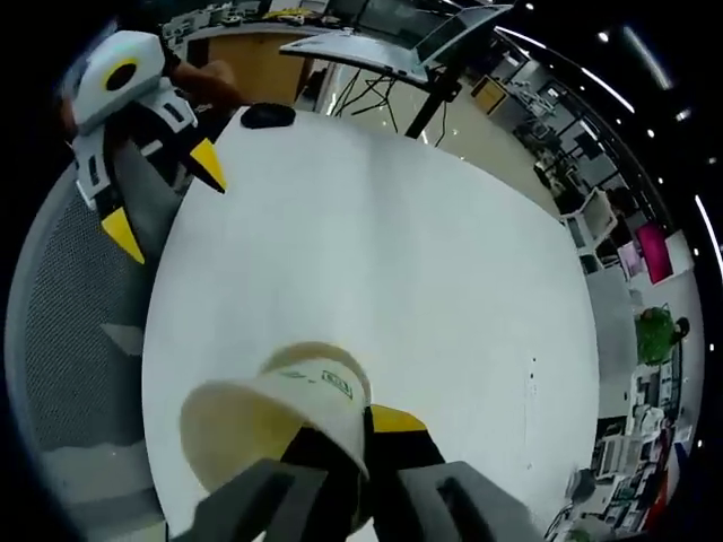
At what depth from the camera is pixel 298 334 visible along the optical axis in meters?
0.243

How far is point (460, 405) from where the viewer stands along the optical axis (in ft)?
0.921

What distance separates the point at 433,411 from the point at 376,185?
339 millimetres

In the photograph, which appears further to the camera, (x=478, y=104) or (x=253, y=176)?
(x=478, y=104)

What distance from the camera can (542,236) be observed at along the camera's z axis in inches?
21.29

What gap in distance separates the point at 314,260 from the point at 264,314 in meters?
0.086

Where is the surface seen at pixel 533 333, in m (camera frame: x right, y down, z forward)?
(0.347, 0.087, 0.386)

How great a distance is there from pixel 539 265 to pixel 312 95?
2.001 meters

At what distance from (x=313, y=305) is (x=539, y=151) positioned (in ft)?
16.488

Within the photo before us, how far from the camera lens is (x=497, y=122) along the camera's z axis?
9.402ft

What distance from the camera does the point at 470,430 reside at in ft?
0.900

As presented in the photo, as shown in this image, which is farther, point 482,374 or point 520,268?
point 520,268

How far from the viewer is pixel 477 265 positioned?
1.227ft

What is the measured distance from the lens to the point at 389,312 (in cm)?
28.8

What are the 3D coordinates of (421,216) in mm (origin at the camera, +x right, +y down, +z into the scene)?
(96, -121, 363)

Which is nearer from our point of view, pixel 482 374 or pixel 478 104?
pixel 482 374

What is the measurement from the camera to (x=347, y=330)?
0.863 ft
